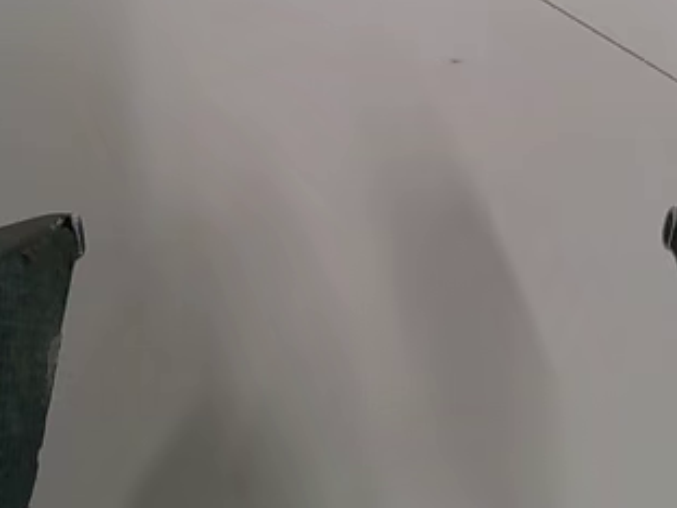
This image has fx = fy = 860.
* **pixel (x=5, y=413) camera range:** 7.9cm.
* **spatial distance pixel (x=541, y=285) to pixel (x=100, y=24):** 9.6cm.
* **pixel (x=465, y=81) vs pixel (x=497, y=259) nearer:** Pixel (x=497, y=259).
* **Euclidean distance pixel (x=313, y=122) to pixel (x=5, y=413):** 9.3cm.
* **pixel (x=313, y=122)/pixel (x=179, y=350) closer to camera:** Pixel (x=179, y=350).
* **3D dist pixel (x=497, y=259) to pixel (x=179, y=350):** 5.7cm.
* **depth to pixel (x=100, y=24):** 16.3cm.
